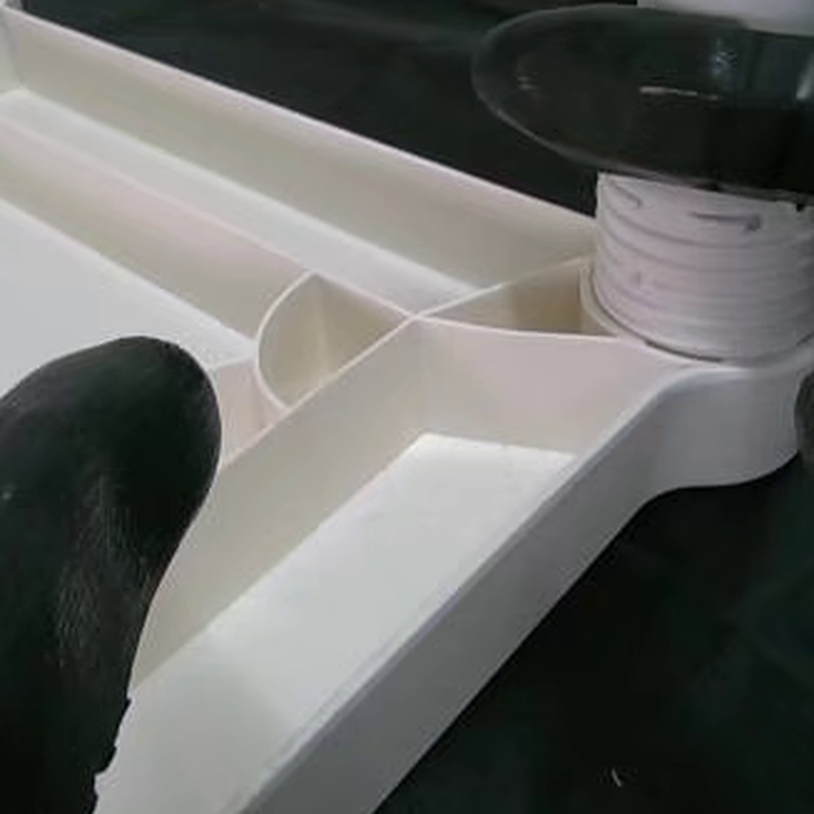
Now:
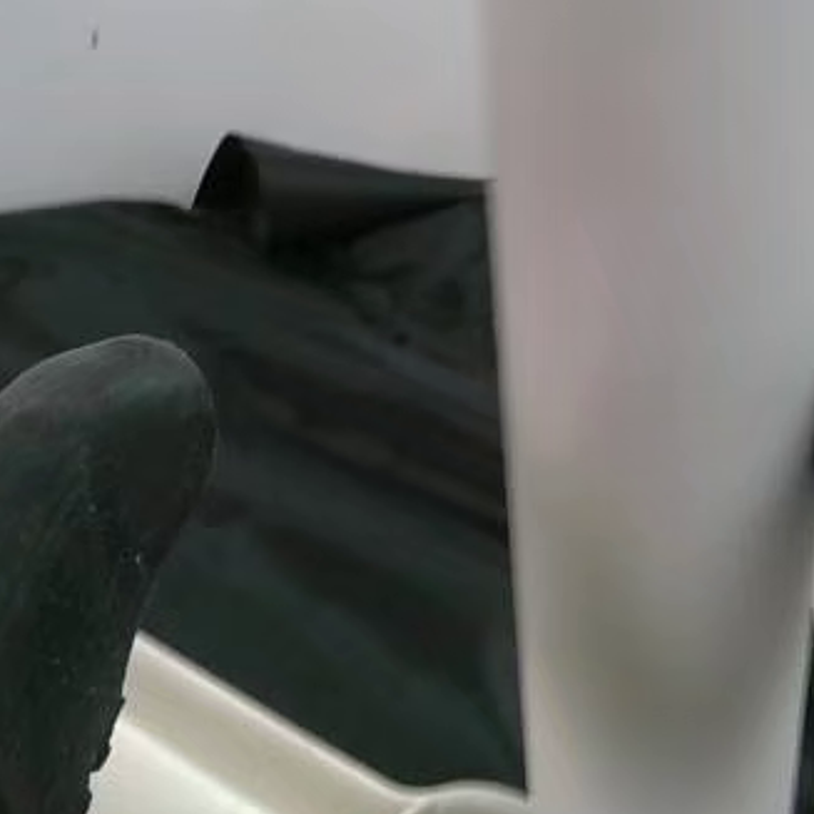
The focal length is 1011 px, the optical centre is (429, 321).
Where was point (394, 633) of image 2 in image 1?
hidden
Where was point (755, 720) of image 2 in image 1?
moved
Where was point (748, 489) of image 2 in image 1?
moved
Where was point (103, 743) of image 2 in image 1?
on the gripper
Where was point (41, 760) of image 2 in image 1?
on the gripper
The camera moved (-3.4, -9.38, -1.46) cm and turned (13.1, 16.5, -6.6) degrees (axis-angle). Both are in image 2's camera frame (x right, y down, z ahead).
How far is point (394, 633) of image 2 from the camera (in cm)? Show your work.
In image 1: hidden, so can't triangulate
Depth by eye ≈ 35.1 cm
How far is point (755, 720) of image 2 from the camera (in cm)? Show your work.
In image 1: it moved, so can't triangulate
Depth by eye ≈ 9.7 cm
